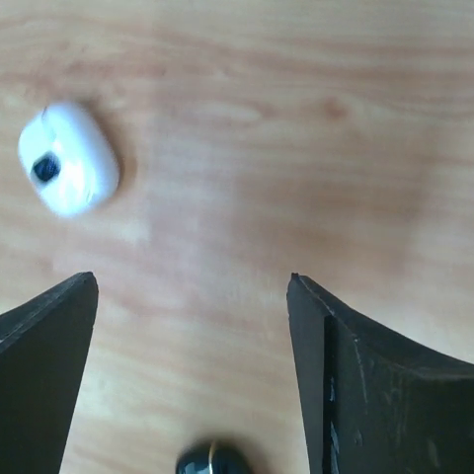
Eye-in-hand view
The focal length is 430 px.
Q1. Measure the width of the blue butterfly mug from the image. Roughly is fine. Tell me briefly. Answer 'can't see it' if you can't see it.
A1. can't see it

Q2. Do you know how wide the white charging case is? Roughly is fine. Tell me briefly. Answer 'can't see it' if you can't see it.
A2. I'd estimate 4 centimetres.

